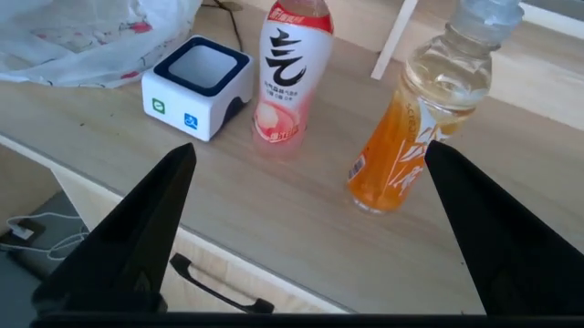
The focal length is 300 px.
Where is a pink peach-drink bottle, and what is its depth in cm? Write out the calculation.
Location: (287, 74)
Endpoints: (259, 74), (319, 79)
Size in the image = √((319 − 259)² + (79 − 74)²) = 60 px
Physical size ≈ 5.7 cm
Distance = focal length × physical size ÷ size in the image = 300 × 5.7 ÷ 60 = 28.5 cm
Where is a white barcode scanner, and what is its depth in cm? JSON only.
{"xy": [197, 87], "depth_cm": 34.4}
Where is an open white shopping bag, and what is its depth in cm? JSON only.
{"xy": [91, 33], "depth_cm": 48.4}
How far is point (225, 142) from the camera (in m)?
0.379
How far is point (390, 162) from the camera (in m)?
0.273
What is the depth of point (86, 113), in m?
0.373
